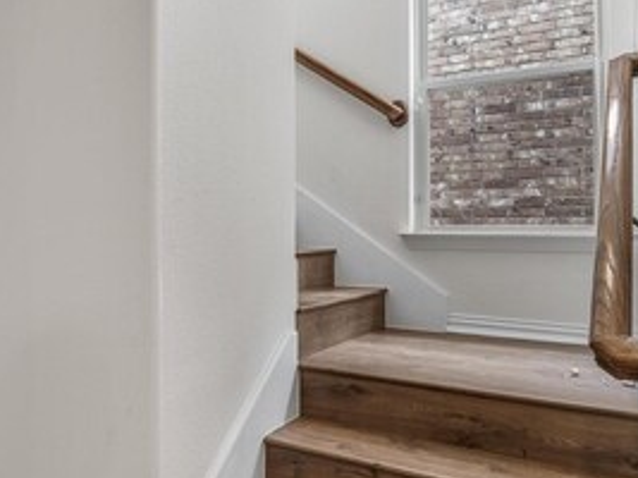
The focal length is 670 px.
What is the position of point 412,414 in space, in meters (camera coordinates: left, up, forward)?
(-0.26, -0.54, 2.22)

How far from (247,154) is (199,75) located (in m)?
0.35

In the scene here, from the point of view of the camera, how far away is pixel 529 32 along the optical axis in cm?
332

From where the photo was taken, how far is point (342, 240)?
3592mm

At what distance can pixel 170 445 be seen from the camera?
1709mm

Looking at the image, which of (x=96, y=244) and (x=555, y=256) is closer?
(x=96, y=244)

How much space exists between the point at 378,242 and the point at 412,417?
143 cm

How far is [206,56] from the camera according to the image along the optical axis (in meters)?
1.87

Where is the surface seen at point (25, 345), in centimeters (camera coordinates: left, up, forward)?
(88, -32, 186)

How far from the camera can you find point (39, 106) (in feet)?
5.98

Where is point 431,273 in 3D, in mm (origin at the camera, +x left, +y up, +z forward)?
(-488, -164, 3479)

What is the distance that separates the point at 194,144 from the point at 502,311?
200cm

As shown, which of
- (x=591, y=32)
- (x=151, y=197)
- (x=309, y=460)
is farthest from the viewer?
(x=591, y=32)

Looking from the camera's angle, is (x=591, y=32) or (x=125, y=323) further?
(x=591, y=32)

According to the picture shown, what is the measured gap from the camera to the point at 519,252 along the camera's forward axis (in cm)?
333

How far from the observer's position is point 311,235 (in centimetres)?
366

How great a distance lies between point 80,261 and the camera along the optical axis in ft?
5.78

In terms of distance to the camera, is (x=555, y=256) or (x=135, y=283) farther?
(x=555, y=256)

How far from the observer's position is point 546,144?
3309 millimetres

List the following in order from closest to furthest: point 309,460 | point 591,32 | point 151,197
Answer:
point 151,197 → point 309,460 → point 591,32

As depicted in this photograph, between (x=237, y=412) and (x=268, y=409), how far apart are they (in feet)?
0.54

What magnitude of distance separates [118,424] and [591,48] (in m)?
2.58

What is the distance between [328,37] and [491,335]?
1.68 m
